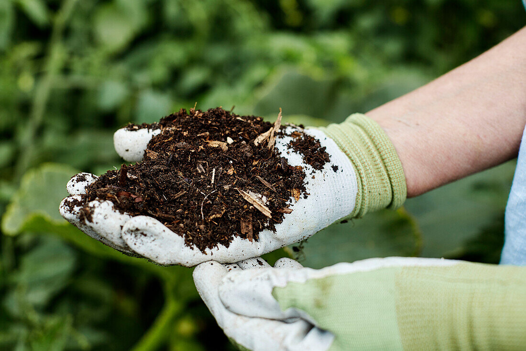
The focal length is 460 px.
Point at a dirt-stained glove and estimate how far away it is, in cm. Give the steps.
Location: (307, 216)
Edge pixels: (70, 221), (401, 172)
Apparent span = sqrt((401 - 70)^2 + (221 - 172)^2) = 335 px
Actual span: about 20.6 cm
Distance from the camera = focal length * actual span / apparent span = 460 * 20.6 / 335 = 28.3 cm
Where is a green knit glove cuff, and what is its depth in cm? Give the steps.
Location: (371, 164)
Edge pixels: (350, 116), (389, 208)
Apparent span = sqrt((389 - 350)^2 + (208 - 116)^2) = 100 px
Actual span: about 6.4 cm
Distance from the camera = focal length * actual span / apparent span = 460 * 6.4 / 100 = 29.4 cm
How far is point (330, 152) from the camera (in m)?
0.294
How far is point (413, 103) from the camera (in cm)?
31.4
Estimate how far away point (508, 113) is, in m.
0.283
